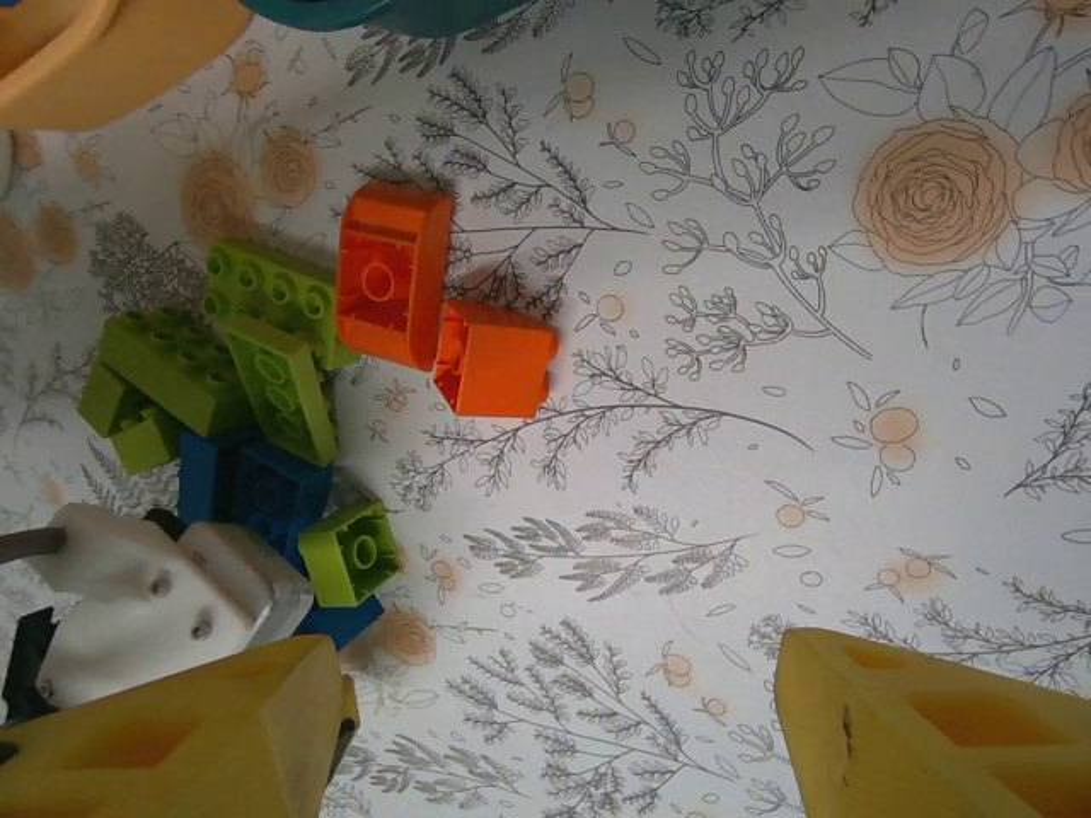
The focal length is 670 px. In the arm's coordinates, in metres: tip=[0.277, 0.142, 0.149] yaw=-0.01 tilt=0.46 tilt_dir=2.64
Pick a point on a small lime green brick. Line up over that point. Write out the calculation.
Small lime green brick: at (350, 553)
Spot straight below the gripper: (721, 427)
Error right in the image ≈ -0.136 m
Error up in the image ≈ -0.055 m
Image right, in the arm's axes = (cos(yaw), sin(yaw)) = (cos(-0.01), sin(-0.01)) = (1.000, -0.010)
Image up, in the arm's axes = (-sin(yaw), cos(yaw)) = (0.010, 1.000)
Move = error right * image right + error up * image up = -0.136 * (1.000, -0.010) + (-0.055) * (0.010, 1.000) = (-0.137, -0.054) m
Goal = tip + move = (0.277, 0.142) + (-0.137, -0.054) = (0.140, 0.088) m
Length of the move = sqrt((-0.137)^2 + (-0.054)^2) = 0.147 m
Lined up to begin with (within 0.02 m)? 0.147 >= 0.02, so no
